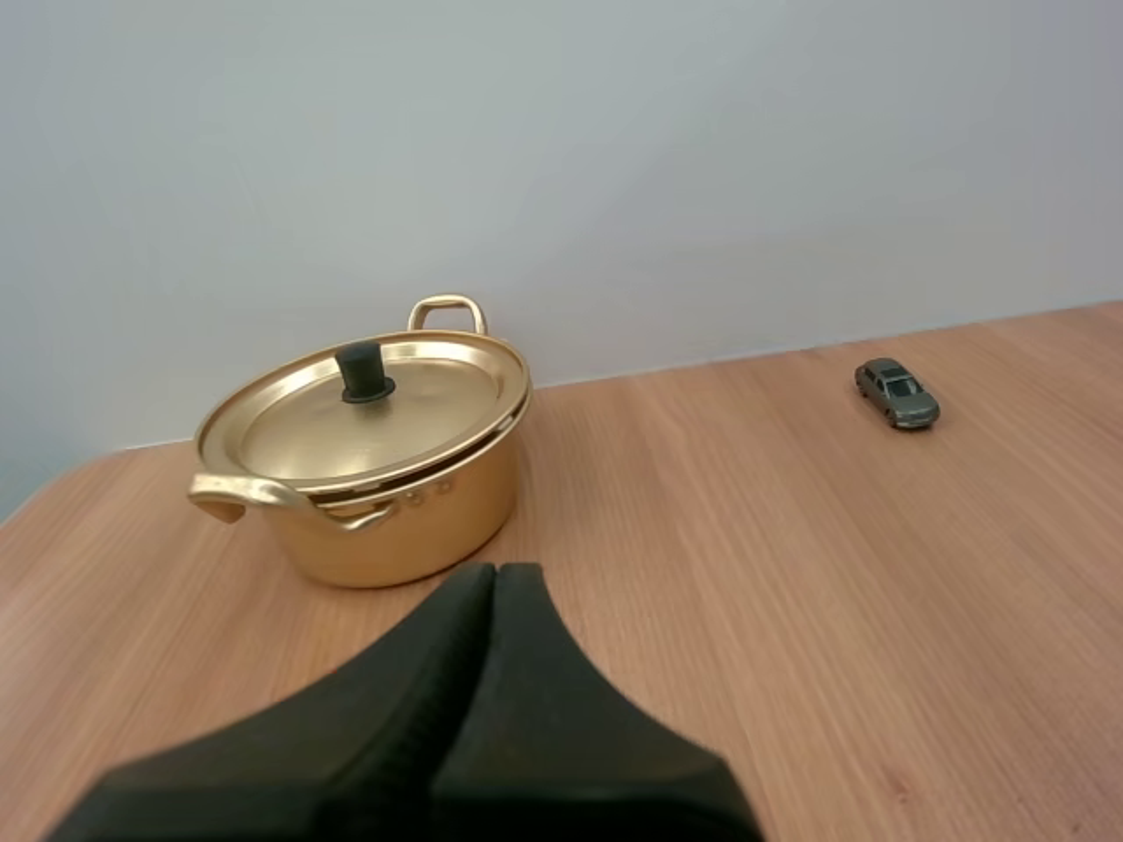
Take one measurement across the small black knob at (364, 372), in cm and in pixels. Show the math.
Physical span ≈ 3.0 cm
Edges: (359, 342), (370, 401)
Apparent span = √((370 − 359)² + (401 − 342)²) = 60 px
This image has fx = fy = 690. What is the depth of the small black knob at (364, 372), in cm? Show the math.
Depth = focal length × physical span ÷ apparent span = 690 × 3.0 ÷ 60 = 34.5 cm
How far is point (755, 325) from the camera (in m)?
0.494
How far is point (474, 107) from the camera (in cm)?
40.6
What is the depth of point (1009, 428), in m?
0.384
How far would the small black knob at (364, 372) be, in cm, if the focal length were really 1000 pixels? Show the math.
Depth = focal length × physical span ÷ apparent span = 1000 × 3.0 ÷ 60 = 50.0 cm
